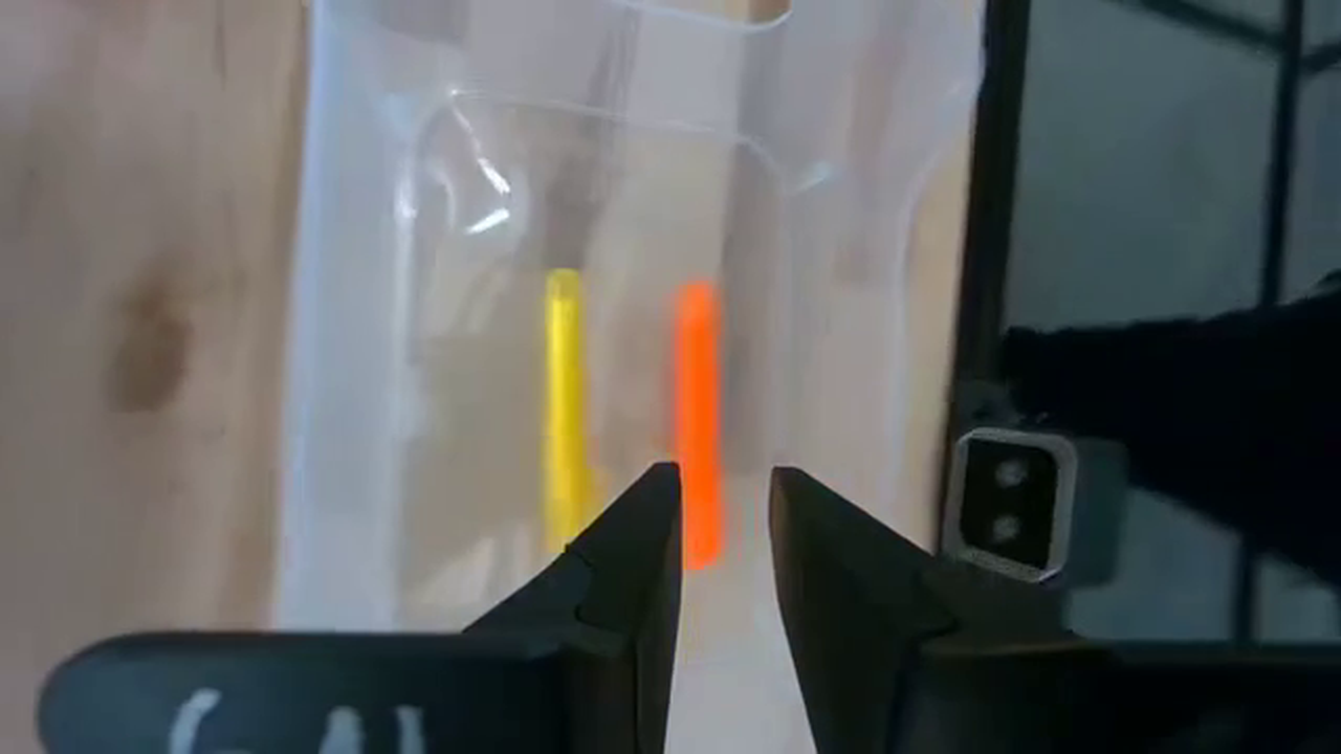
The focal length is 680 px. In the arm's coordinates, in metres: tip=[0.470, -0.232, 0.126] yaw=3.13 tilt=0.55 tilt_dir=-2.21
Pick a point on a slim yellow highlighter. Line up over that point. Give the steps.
Slim yellow highlighter: pixel (570, 505)
Spot straight below the gripper: (593, 477)
Gap right in the picture ≈ -0.007 m
Gap up in the picture ≈ -0.008 m
Picture right, in the arm's axes = (cos(yaw), sin(yaw)) = (cos(3.13), sin(3.13)) = (-1.000, 0.012)
Picture up, in the arm's axes = (-sin(yaw), cos(yaw)) = (-0.012, -1.000)
Move = gap right · picture right + gap up · picture up = -0.007 · (-1.000, 0.012) + (-0.008) · (-0.012, -1.000) = (0.007, 0.008) m
Goal = tip + move = (0.470, -0.232) + (0.007, 0.008) = (0.477, -0.224) m
Length of the move = √(0.007² + 0.008²) = 0.011 m
Lined up to begin with (within 0.02 m)? 0.011 < 0.02, so yes
